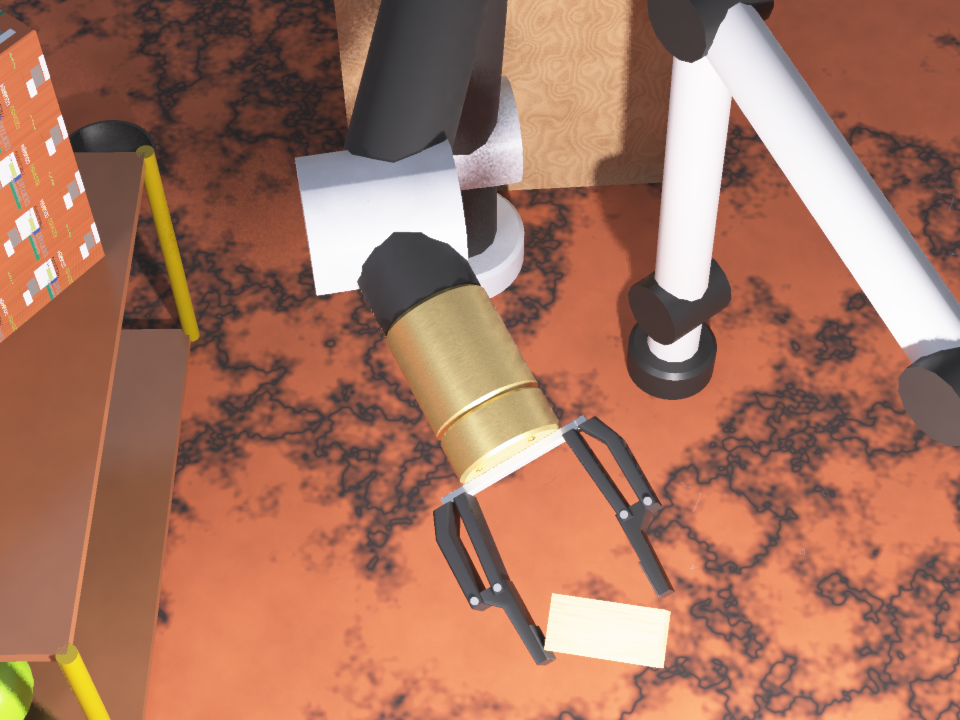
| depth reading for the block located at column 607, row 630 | 0.89 m |
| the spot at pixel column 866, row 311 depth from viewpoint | 1.35 m |
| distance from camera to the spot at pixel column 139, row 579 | 1.20 m |
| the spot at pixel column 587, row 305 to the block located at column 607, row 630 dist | 0.51 m |
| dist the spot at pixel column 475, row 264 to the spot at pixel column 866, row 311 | 0.33 m |
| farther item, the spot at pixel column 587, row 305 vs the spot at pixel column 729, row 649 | The spot at pixel column 587, row 305 |
